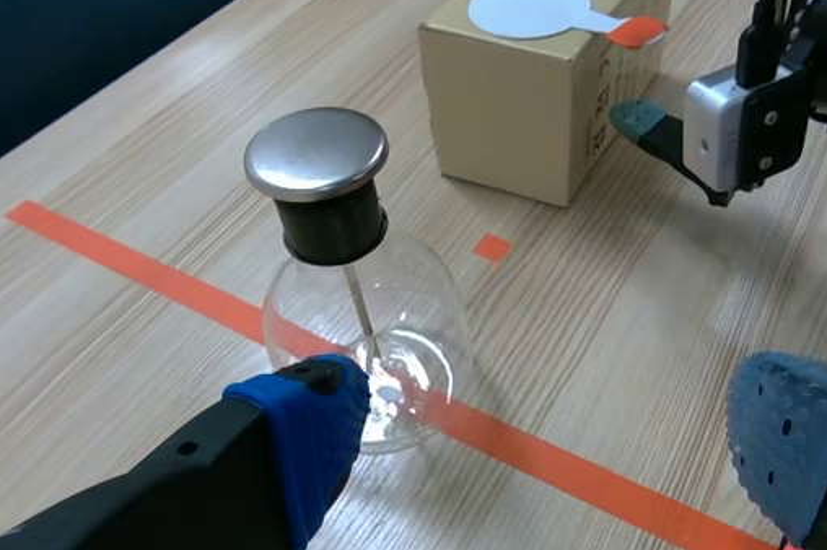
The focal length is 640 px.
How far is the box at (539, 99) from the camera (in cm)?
40.0
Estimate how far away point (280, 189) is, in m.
0.207
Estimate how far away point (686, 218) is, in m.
0.401
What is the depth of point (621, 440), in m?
0.317
